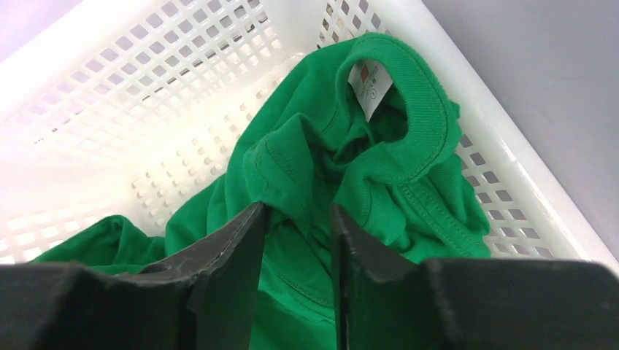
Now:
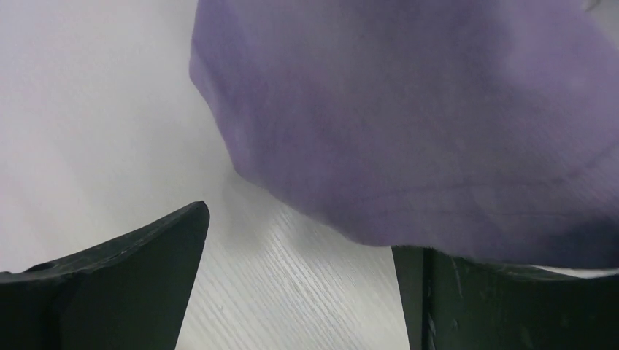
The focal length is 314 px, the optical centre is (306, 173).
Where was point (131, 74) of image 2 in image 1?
out of view
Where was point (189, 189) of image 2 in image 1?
out of view
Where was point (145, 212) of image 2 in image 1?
out of view
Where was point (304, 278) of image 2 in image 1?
out of view
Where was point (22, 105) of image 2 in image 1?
out of view
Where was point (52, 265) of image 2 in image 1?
on the gripper
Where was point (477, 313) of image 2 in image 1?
on the gripper
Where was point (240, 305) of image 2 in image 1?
out of view
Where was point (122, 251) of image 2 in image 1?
on the gripper
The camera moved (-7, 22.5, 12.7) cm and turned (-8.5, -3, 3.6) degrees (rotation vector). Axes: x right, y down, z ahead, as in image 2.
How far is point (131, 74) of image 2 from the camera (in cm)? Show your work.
Match in image 1: out of view, so can't triangulate
Depth by eye: about 17.0 cm
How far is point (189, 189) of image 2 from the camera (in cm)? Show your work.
Match in image 1: out of view, so can't triangulate
Depth by eye: about 17.4 cm
